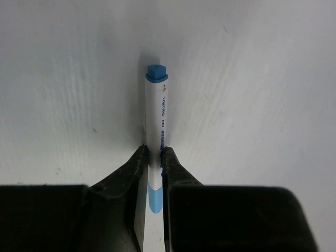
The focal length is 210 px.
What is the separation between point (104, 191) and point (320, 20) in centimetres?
14.5

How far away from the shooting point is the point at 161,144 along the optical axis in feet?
0.46

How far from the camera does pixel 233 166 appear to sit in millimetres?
183

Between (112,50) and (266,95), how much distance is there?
106mm

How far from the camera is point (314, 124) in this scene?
0.543 feet

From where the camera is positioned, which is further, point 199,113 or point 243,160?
point 243,160

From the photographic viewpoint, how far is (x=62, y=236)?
29 mm

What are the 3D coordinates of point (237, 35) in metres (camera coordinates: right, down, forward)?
(0.041, -0.052, 0.115)

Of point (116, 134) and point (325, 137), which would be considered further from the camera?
point (325, 137)

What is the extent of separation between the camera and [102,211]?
0.04 metres

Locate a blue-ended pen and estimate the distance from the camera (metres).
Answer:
(156,121), 0.125 metres

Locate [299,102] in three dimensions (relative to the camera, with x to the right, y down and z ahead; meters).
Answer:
(0.099, -0.019, 0.150)

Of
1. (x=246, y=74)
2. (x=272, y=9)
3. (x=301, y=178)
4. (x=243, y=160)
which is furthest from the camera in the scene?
(x=301, y=178)

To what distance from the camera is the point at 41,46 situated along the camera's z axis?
105 millimetres

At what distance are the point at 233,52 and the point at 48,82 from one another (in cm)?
10.9

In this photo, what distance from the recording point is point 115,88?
124 mm

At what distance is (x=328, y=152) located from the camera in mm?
191

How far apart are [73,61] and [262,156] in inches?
6.44
